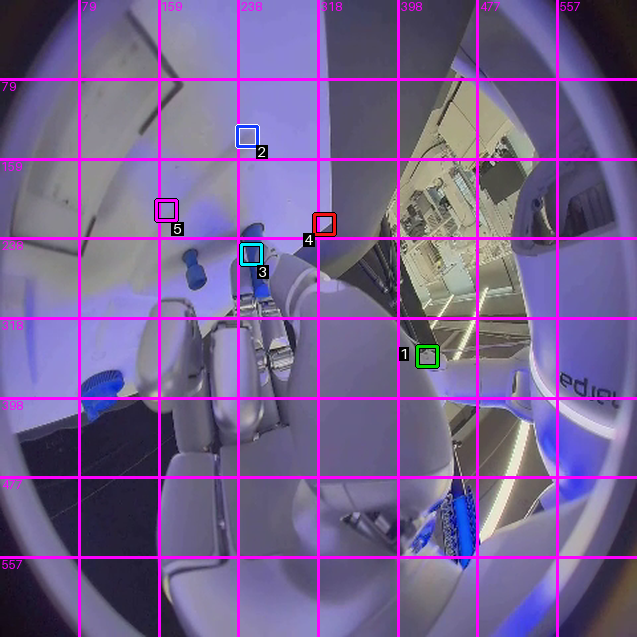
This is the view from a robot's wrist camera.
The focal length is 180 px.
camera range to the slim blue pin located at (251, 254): 12.7 centimeters
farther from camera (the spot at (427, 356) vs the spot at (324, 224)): The spot at (427, 356)
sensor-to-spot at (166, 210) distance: 7.1 centimeters
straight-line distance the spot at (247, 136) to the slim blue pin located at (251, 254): 6.8 centimeters
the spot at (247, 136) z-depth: 7.2 centimeters
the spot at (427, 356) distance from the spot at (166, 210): 50.5 centimeters
